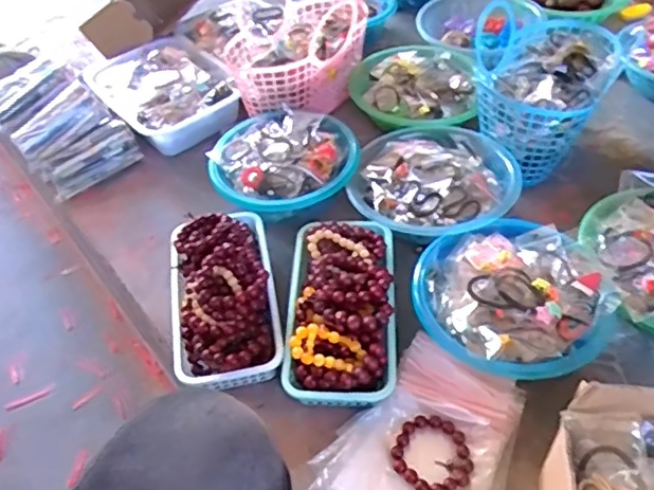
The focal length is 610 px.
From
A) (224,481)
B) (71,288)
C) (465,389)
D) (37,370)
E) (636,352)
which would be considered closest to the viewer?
(224,481)

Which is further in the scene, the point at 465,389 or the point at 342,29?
the point at 342,29

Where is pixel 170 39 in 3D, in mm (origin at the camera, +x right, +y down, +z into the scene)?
(-307, -404, 1191)

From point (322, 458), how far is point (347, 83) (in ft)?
2.10

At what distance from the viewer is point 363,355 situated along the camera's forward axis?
0.69 meters

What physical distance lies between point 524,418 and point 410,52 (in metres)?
0.66

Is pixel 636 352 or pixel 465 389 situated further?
pixel 636 352

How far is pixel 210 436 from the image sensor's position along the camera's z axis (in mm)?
416

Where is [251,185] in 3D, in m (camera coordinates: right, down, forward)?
(-0.110, -0.087, 0.891)

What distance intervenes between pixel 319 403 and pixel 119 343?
473 millimetres

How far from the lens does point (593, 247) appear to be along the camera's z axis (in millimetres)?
764

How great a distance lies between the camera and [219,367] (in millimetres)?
711

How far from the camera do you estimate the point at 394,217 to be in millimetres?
852

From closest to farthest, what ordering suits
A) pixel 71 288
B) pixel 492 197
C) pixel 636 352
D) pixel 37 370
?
pixel 636 352, pixel 492 197, pixel 37 370, pixel 71 288

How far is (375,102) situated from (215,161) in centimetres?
28.8

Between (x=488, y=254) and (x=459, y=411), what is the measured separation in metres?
0.20

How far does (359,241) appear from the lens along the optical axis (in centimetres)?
79.6

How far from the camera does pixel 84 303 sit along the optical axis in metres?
1.10

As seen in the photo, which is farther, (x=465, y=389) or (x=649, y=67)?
(x=649, y=67)

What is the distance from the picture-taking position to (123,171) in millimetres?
1055

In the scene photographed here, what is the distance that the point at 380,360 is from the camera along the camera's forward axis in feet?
2.27

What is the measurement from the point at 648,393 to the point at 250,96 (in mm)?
708

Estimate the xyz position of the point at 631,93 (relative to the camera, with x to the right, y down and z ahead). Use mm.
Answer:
(522, -260, 1055)
